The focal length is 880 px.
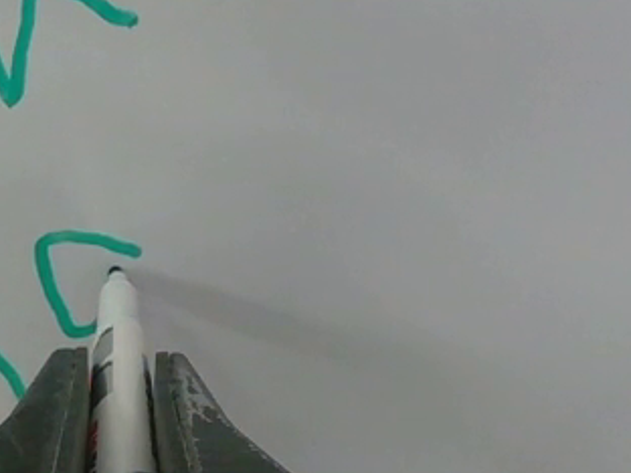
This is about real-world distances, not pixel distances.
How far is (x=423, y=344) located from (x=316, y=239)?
42mm

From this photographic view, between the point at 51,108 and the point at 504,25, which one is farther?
the point at 504,25

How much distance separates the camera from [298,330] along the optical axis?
0.21 m

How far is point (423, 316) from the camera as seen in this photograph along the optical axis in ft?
0.71

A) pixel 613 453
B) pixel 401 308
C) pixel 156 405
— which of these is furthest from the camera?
pixel 613 453

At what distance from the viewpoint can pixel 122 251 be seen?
0.19 m

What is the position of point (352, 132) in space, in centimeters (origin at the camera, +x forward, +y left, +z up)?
(19.1, -0.7, 2.2)

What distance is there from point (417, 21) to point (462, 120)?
0.03 m

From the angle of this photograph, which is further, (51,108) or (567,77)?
(567,77)

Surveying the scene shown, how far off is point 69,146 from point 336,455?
107mm

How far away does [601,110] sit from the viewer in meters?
0.21

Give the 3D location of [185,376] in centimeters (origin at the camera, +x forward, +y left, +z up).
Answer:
(12.4, 1.9, -2.0)

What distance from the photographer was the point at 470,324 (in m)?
0.22

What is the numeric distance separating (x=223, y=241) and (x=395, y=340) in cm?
5.2

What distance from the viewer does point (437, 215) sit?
206 mm

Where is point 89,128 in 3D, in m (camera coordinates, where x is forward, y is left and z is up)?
(0.172, 0.046, 0.022)

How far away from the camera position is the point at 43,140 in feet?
0.56

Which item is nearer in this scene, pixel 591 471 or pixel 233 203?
pixel 233 203

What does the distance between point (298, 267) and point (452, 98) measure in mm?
49

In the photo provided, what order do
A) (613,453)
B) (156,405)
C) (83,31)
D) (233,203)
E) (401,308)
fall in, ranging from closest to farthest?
(156,405), (83,31), (233,203), (401,308), (613,453)

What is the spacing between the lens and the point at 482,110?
198mm

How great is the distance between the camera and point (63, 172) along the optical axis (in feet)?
0.57
